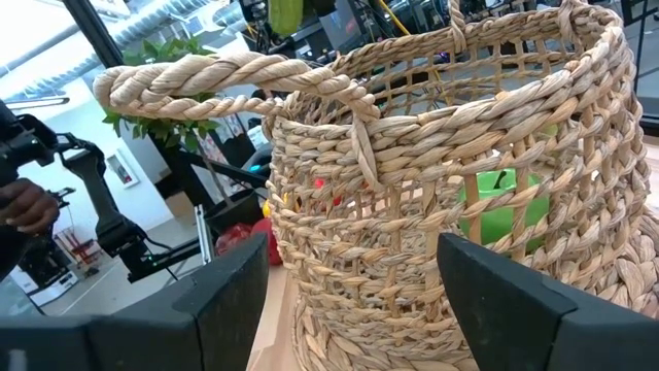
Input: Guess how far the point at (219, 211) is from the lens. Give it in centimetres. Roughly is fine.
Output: 71
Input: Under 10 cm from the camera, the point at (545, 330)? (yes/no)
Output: Yes.
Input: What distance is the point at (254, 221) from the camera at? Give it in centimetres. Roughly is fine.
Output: 69
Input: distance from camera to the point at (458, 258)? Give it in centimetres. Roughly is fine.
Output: 9
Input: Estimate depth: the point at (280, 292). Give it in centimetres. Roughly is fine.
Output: 49
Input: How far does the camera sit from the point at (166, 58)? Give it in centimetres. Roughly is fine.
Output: 57
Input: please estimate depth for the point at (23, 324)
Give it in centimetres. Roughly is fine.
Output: 4
